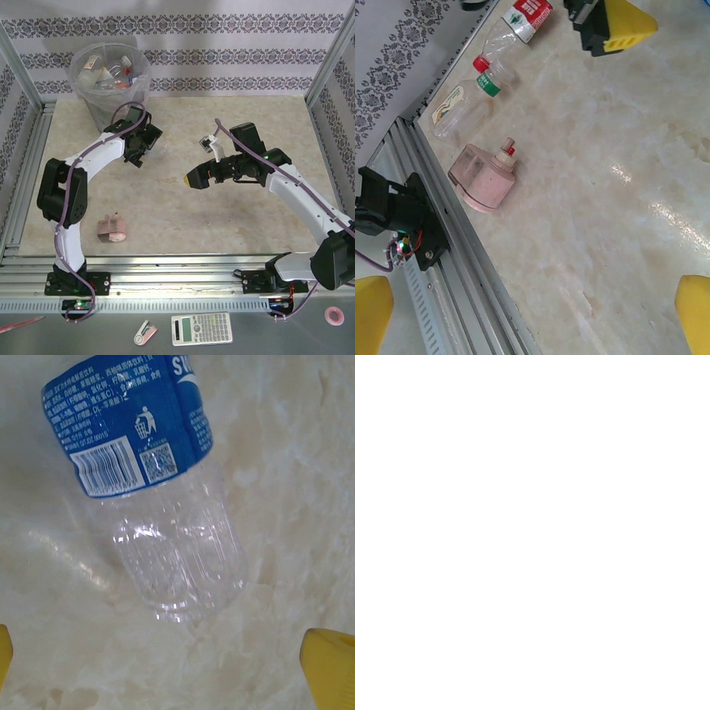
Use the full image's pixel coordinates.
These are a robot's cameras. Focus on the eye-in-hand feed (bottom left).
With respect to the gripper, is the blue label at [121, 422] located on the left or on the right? Left.
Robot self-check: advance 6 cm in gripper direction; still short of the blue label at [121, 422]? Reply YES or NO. NO.
